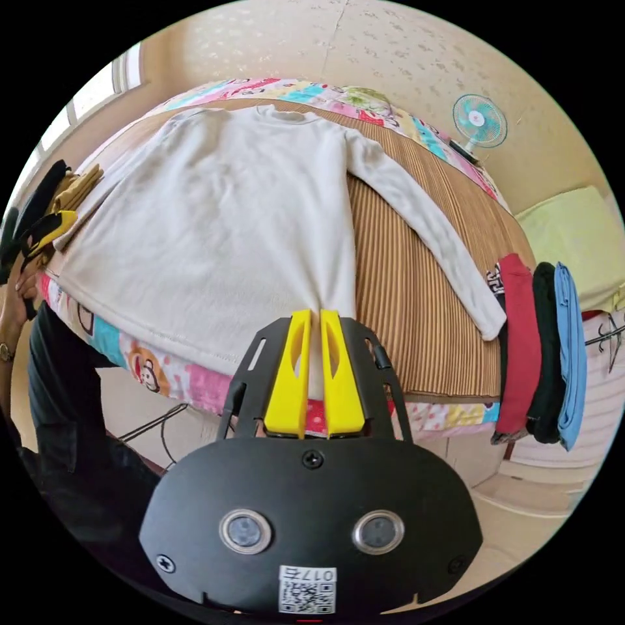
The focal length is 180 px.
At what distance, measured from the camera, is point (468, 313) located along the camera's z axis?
0.24 m

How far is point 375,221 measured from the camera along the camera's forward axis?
9.49 inches

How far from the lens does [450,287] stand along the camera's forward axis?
0.25 m

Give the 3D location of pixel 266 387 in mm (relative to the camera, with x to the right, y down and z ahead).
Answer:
(-18, 28, 72)

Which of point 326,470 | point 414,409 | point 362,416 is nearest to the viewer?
point 326,470

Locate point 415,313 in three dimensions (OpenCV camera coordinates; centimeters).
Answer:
(13.9, -0.7, 21.9)

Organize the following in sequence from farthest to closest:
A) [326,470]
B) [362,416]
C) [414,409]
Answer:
[414,409] → [362,416] → [326,470]

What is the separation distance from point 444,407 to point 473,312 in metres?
0.17

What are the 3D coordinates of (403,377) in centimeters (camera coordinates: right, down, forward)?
(11.0, 6.9, 19.0)

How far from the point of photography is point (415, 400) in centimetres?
19.3

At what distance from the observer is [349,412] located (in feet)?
0.21

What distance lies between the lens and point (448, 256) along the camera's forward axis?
253 mm

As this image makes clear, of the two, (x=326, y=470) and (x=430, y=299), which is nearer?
(x=326, y=470)

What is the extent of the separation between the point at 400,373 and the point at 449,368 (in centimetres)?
10.0

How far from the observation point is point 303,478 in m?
0.04

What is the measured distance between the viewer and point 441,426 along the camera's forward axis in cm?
19.7

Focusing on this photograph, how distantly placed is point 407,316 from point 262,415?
8.28 inches

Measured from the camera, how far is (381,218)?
0.804ft

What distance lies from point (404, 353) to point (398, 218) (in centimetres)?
21.8

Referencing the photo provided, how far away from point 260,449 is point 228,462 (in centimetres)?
1.1

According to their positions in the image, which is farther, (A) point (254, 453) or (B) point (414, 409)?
(B) point (414, 409)

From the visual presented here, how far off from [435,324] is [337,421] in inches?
9.29

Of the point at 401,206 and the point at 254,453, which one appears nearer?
the point at 254,453
